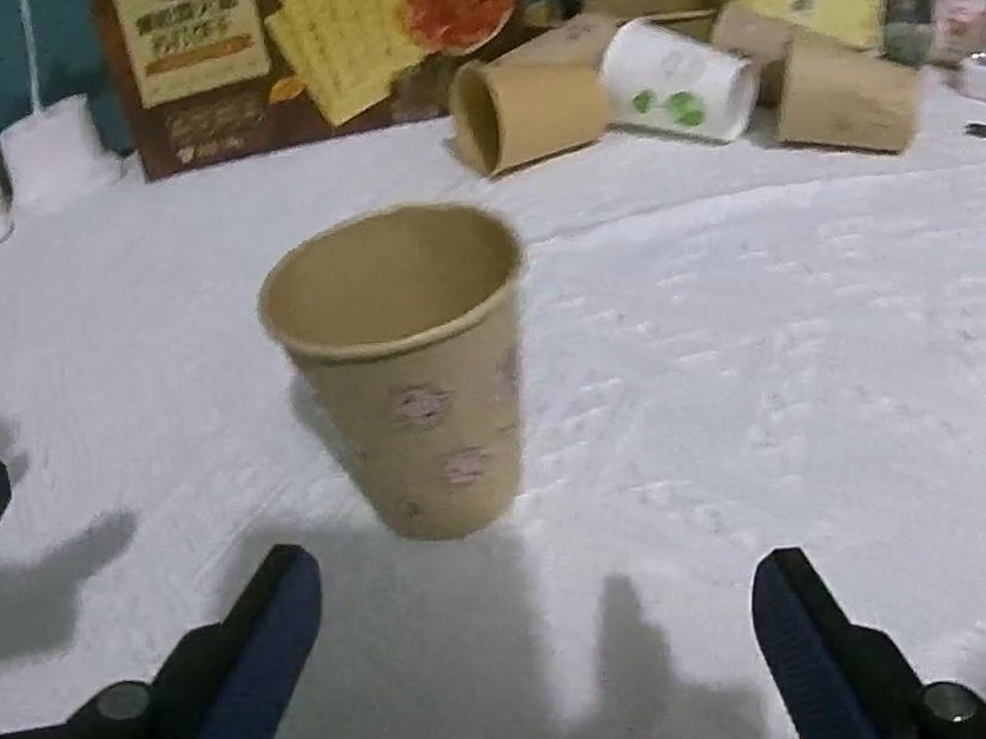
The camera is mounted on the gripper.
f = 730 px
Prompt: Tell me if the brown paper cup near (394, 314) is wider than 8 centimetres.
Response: No

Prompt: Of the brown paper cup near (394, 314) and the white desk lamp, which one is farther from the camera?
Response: The white desk lamp

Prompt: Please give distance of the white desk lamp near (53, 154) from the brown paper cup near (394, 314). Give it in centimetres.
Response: Approx. 50.0 centimetres

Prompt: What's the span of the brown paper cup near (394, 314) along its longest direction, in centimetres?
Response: Approx. 9.9 centimetres

